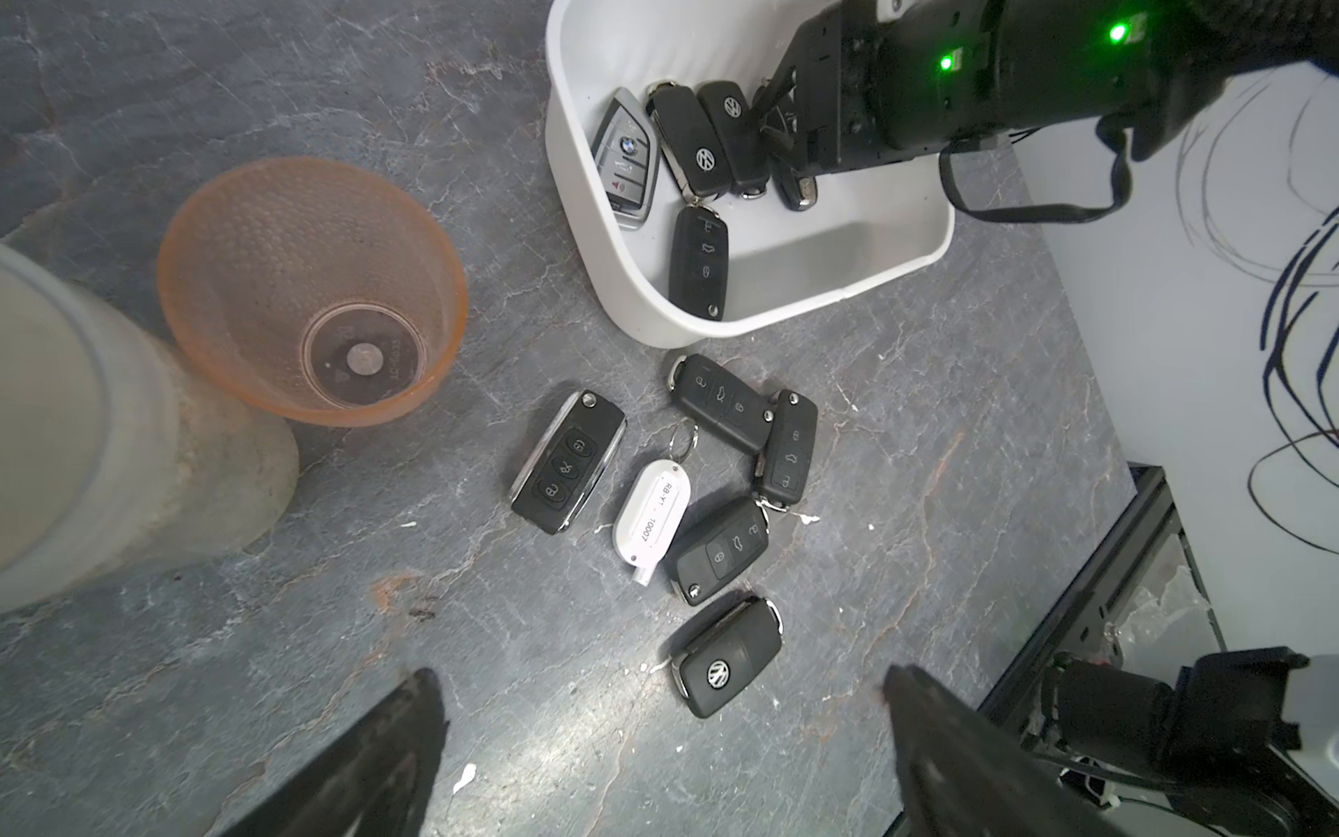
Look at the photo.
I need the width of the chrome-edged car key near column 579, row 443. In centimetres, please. 3.2 cm
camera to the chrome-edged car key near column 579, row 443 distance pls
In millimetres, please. 224 mm
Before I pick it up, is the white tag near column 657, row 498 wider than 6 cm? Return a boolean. false
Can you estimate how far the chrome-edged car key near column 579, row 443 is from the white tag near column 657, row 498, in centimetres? 5.1 cm
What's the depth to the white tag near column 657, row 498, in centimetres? 24.5 cm
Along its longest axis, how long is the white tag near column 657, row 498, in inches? 2.1 in
